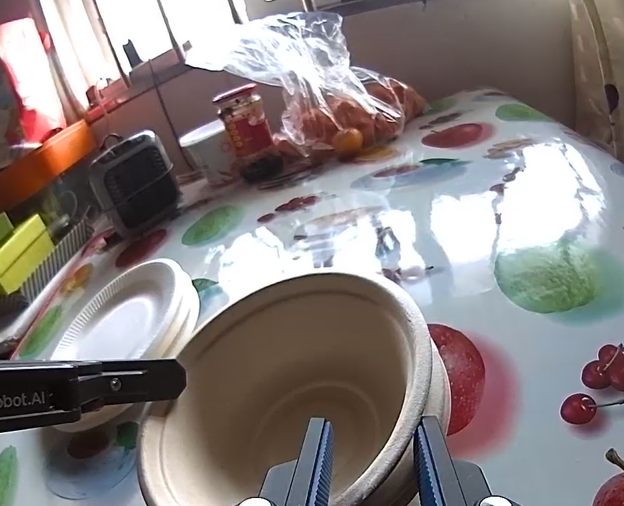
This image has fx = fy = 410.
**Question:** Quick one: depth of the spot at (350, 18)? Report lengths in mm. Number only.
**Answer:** 682

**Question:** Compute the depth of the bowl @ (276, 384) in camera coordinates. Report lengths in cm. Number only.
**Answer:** 19.4

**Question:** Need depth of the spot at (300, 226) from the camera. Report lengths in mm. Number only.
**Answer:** 408

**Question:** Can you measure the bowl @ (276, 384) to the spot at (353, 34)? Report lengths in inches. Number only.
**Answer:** 27.5

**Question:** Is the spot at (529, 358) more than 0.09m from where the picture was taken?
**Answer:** yep

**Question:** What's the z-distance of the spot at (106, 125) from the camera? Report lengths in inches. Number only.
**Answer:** 32.8

